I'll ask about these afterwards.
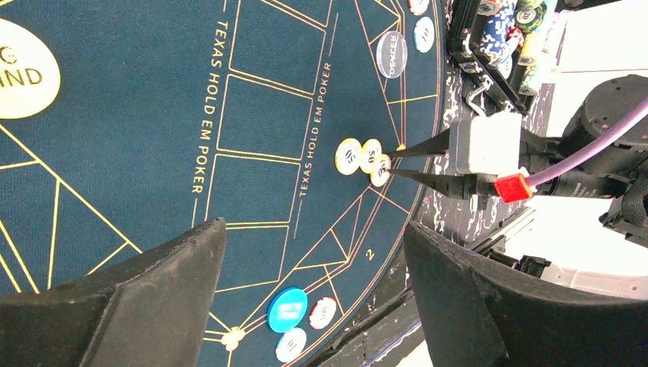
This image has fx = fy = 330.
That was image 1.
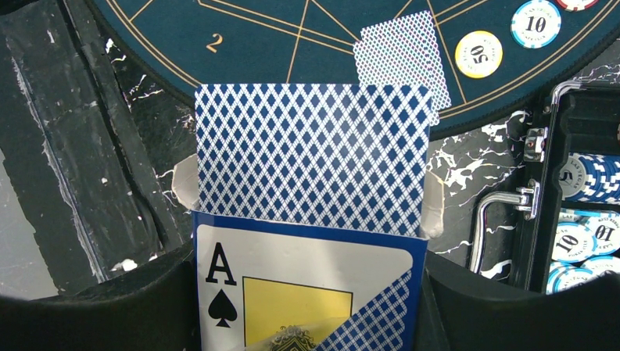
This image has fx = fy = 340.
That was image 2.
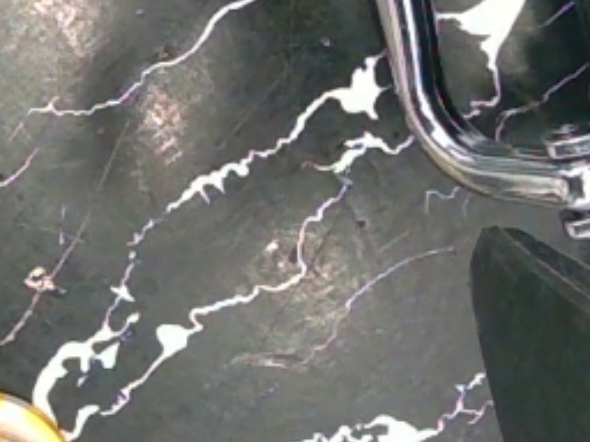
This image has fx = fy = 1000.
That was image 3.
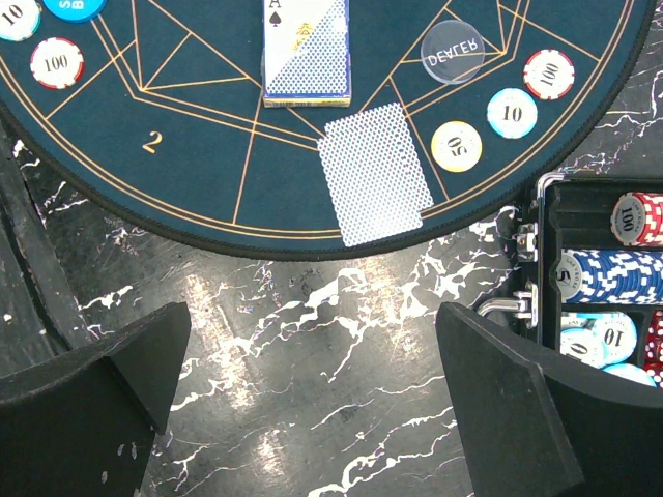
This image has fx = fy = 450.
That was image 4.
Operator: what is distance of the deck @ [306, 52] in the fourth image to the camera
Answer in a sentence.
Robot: The camera sees the deck @ [306, 52] in the fourth image at a depth of 33.3 cm.
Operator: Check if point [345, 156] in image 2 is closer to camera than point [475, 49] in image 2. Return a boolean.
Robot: true
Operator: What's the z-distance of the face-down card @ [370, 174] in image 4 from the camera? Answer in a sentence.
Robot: From the lens, the face-down card @ [370, 174] in image 4 is about 35.2 cm away.
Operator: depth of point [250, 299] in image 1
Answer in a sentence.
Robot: Seen from the camera, point [250, 299] in image 1 lies at a depth of 32.1 cm.
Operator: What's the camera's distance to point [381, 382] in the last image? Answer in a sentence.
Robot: Point [381, 382] in the last image has a depth from the camera of 35.3 cm.
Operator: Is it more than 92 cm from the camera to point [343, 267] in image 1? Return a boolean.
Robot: false
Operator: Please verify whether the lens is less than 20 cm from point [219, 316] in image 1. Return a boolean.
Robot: false
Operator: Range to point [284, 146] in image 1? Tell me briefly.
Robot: The depth of point [284, 146] in image 1 is 30.6 cm.
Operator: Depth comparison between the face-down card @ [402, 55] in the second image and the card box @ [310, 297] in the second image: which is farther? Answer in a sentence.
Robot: Between the face-down card @ [402, 55] in the second image and the card box @ [310, 297] in the second image, the greater distance from the camera belongs to the face-down card.
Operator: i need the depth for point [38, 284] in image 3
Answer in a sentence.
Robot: The estimated depth of point [38, 284] in image 3 from the camera is 22.2 cm.
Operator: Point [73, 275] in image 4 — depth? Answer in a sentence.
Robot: The distance between the lens and point [73, 275] in image 4 is 34.3 cm.
